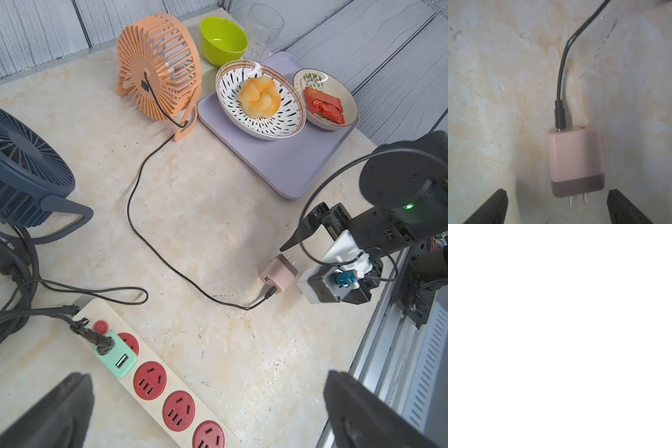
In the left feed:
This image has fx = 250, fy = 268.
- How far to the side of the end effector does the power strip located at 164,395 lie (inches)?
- Probably 1.6 in left.
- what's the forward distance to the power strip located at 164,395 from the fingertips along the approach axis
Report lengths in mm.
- Around 113 mm forward.
